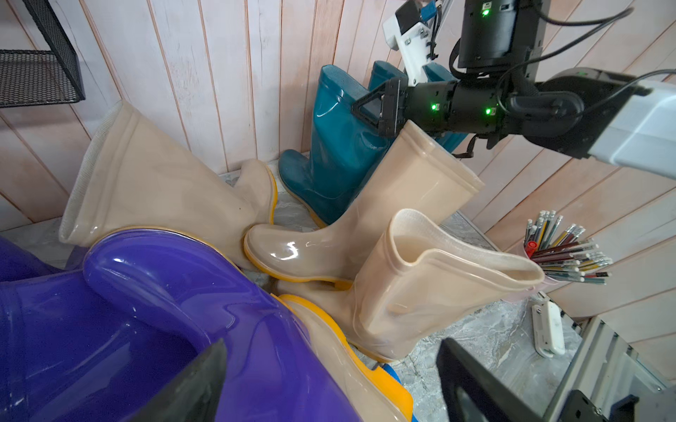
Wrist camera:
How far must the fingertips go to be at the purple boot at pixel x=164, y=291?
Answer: ~18.5 centimetres
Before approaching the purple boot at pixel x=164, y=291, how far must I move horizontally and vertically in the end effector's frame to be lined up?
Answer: left 14.7 centimetres and down 6.1 centimetres
